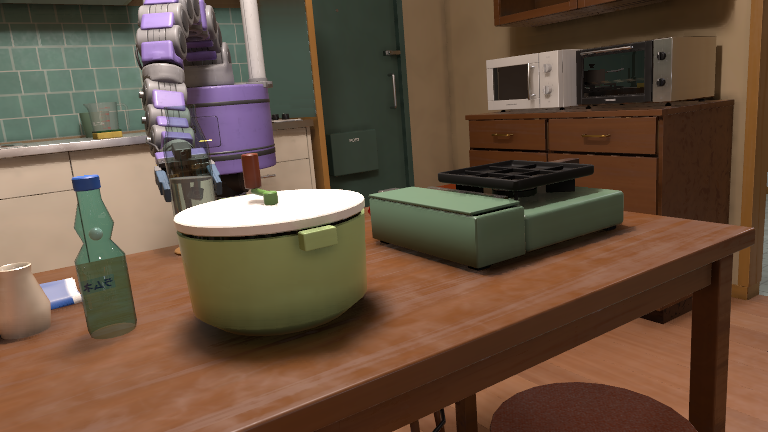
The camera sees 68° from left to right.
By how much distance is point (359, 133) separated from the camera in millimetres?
3420

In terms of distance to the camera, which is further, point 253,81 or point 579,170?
point 253,81

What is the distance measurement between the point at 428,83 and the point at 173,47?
260.4 cm

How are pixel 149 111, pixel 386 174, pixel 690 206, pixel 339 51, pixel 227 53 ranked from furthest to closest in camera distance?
pixel 386 174 > pixel 339 51 > pixel 690 206 > pixel 227 53 > pixel 149 111

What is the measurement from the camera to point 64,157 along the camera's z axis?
211.2 centimetres

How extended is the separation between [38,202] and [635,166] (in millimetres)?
2246

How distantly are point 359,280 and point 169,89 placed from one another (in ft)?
2.68

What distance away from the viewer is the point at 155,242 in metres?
2.33

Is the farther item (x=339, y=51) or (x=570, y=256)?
(x=339, y=51)

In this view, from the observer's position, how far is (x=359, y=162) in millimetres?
3446

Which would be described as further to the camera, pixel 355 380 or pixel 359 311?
pixel 359 311

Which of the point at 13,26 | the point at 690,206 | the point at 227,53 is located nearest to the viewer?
the point at 227,53

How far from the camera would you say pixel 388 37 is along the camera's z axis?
3533 mm

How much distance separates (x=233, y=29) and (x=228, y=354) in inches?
105.81

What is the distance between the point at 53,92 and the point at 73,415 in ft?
8.17

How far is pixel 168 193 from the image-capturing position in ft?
3.43

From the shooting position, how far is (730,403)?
1.71 metres

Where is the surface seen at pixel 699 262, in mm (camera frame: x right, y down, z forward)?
(470, 69, 848)

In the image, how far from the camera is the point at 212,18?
5.358 feet

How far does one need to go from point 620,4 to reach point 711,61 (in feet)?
1.51

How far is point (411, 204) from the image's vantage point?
91.9cm

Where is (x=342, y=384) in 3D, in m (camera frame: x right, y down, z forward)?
(-0.038, 0.156, 0.527)

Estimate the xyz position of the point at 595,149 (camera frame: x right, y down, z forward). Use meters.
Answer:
(0.870, -0.273, 2.342)
